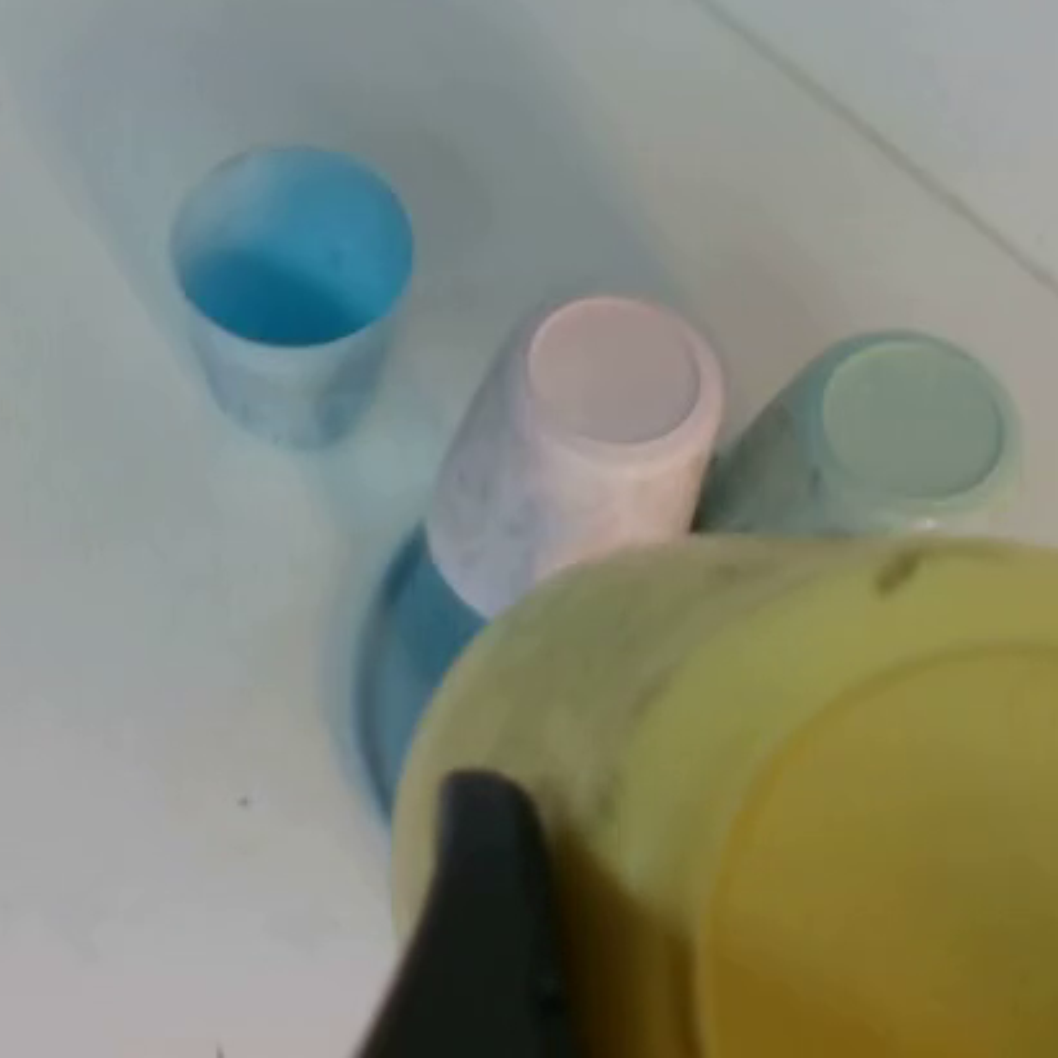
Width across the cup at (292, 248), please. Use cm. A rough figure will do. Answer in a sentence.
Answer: Side to side, the width of the cup at (292, 248) is about 7 cm.
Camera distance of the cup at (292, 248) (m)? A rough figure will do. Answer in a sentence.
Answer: The distance from the camera to the cup at (292, 248) is 0.54 m.
